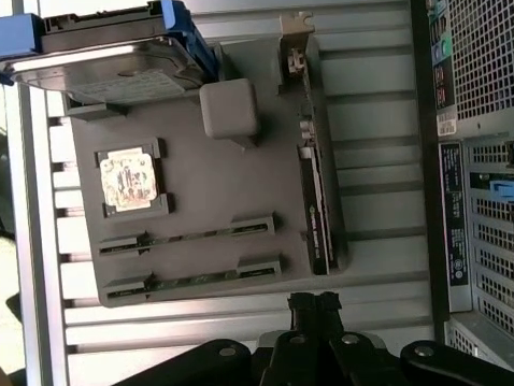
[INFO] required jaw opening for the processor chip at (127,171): 0.043 m
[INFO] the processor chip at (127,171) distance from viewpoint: 0.346 m
